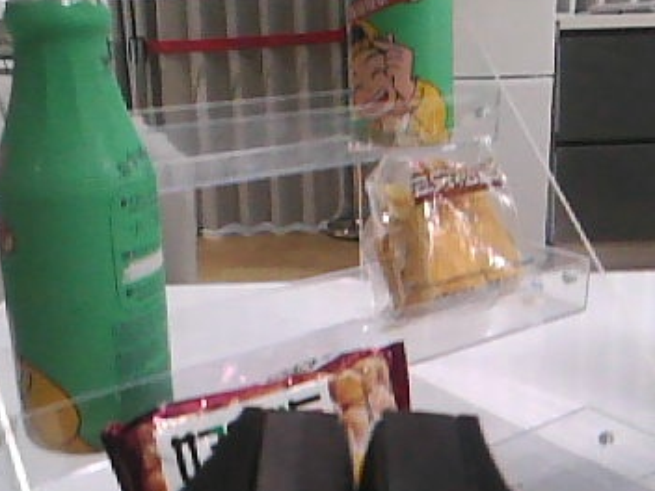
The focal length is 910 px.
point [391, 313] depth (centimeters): 48
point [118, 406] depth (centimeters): 38
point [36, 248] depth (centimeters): 37
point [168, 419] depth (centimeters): 36
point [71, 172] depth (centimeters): 36
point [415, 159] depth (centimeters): 53
